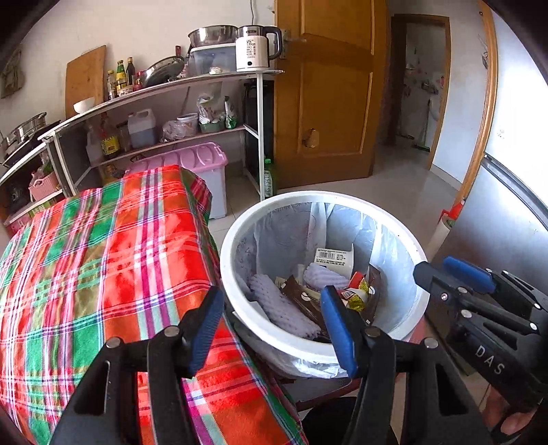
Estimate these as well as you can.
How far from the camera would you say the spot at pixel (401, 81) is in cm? The spot at pixel (401, 81) sits about 177.1 cm away.
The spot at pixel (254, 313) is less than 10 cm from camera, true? no
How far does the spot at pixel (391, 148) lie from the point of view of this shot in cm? 222.4 cm from the camera.
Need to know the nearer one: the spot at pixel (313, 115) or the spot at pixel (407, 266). Pretty sure it's the spot at pixel (407, 266).
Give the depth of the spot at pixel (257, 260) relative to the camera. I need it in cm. Approximately 29.5 cm.
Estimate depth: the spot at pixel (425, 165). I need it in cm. Approximately 193.0 cm.
